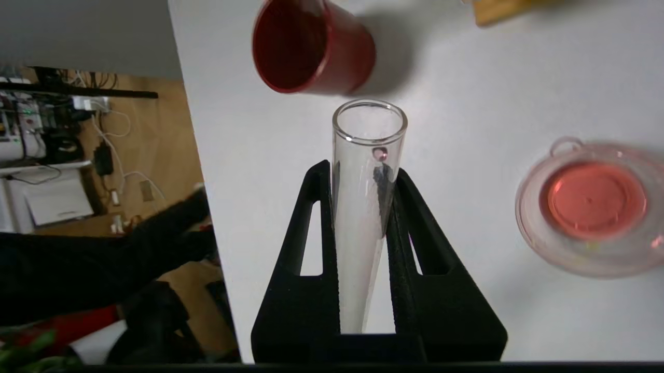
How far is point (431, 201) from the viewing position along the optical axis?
316mm

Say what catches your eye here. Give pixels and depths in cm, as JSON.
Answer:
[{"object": "emptied tube", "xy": [363, 207], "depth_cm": 10.8}, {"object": "red cup", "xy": [310, 46], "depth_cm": 32.0}]

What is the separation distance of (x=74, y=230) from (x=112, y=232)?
0.208 m

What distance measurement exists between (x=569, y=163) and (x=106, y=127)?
2.640m

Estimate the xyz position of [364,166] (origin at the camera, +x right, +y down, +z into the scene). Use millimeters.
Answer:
(10, -5, 98)

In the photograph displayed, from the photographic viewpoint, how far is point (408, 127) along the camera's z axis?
318 millimetres

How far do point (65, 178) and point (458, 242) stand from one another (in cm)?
270.7

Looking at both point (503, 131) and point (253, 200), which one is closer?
point (503, 131)

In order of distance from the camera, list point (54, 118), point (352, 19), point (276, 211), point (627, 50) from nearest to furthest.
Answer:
point (627, 50) → point (352, 19) → point (276, 211) → point (54, 118)

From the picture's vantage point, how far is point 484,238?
29.5 cm

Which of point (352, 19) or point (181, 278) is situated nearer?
point (352, 19)

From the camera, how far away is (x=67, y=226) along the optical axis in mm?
2058

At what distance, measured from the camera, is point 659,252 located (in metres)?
0.232

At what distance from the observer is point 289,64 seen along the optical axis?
31.3cm

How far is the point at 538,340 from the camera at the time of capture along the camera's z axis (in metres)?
0.282

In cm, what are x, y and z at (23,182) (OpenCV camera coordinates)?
(-190.0, -1.1, 205.9)

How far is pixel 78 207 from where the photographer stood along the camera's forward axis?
223.2cm

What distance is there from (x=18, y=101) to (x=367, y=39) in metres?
2.703
